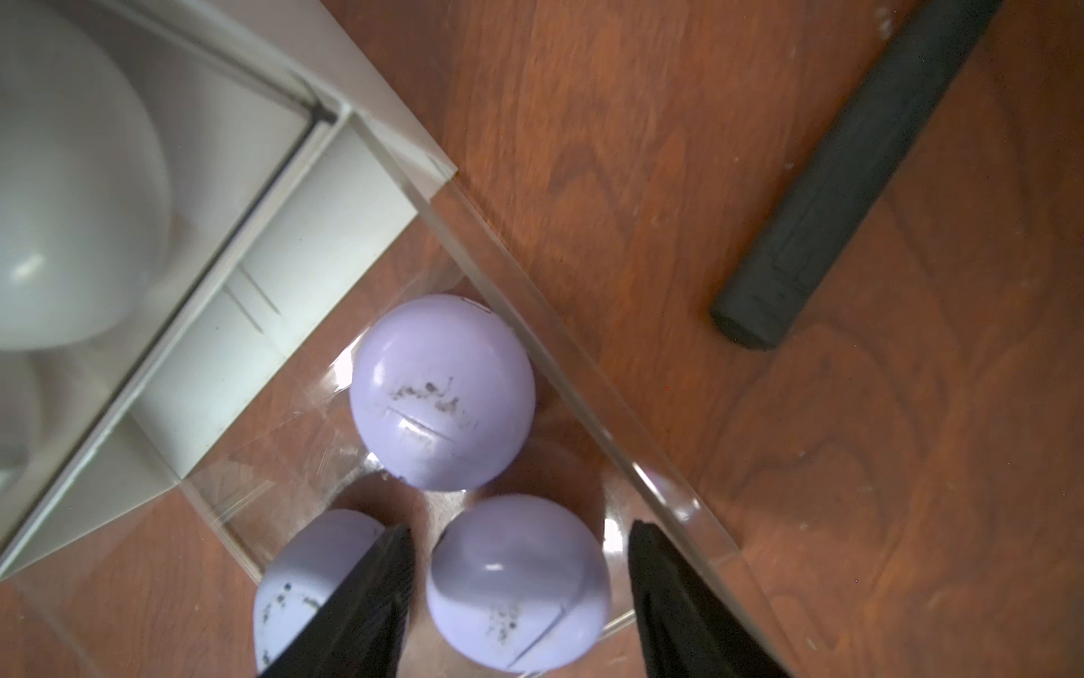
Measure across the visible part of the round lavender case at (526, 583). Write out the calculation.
Physical size ≈ 4.6 cm
Edge pixels: (426, 583), (608, 583)
Apparent size = 608 − 426 = 182 px
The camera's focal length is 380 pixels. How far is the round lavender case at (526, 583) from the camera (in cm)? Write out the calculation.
Depth = focal length × physical size / apparent size = 380 × 4.6 / 182 = 9.6 cm
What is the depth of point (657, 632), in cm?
6.8
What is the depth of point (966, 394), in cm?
9.5
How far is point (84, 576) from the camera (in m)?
0.159
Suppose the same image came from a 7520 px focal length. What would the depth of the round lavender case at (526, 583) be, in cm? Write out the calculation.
Depth = focal length × physical size / apparent size = 7520 × 4.6 / 182 = 190.1 cm
